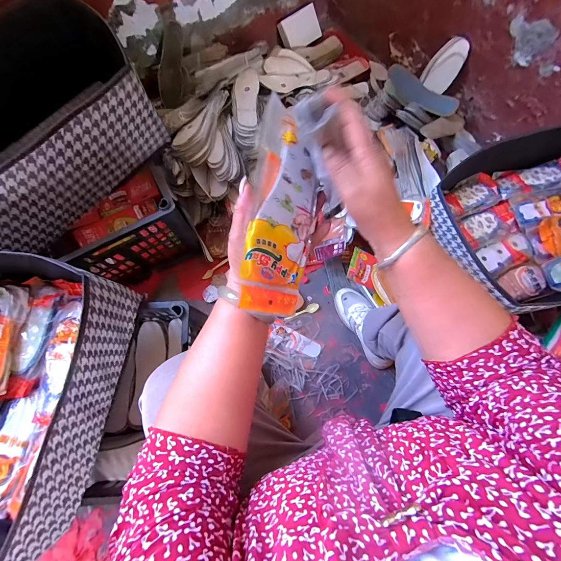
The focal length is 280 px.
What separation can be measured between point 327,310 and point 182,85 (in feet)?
2.747

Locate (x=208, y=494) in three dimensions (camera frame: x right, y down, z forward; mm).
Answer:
(-61, 183, 237)

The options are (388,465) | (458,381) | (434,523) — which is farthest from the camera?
(458,381)

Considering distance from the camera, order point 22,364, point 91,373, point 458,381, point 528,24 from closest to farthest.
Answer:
point 458,381 → point 91,373 → point 22,364 → point 528,24

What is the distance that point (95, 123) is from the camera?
497 millimetres

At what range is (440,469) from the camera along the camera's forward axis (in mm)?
218

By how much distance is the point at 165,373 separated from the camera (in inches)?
13.56

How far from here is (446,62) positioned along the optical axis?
86.1cm

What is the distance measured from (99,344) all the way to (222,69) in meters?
0.754

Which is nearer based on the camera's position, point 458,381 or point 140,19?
point 458,381

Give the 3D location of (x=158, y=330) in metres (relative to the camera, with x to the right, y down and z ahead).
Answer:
(-0.286, 0.117, 0.650)

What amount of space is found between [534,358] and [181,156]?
2.574ft

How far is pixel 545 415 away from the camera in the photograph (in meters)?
0.220

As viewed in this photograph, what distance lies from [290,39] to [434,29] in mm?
511

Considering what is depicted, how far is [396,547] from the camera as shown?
0.556 ft

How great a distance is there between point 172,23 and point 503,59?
0.963 metres

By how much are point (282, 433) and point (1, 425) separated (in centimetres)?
52.3

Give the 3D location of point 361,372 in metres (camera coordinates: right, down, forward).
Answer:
(0.231, 0.261, 0.790)

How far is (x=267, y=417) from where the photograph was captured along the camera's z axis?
1.319 ft

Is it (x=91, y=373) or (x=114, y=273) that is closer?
(x=91, y=373)

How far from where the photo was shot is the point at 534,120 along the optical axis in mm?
846

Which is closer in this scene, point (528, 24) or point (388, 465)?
point (388, 465)

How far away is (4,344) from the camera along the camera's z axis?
503 mm
